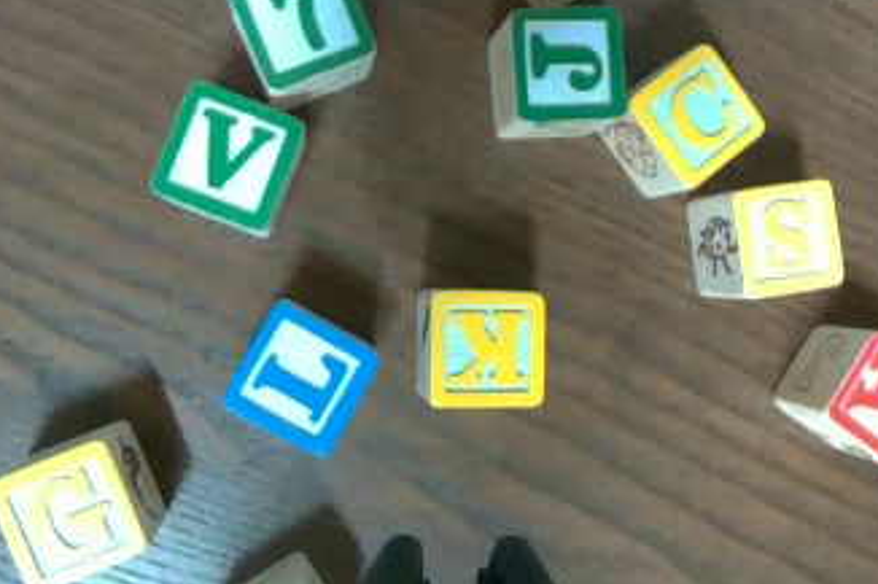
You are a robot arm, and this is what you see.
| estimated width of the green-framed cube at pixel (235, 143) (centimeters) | 3.1 |
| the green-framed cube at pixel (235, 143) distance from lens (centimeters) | 21.6 |
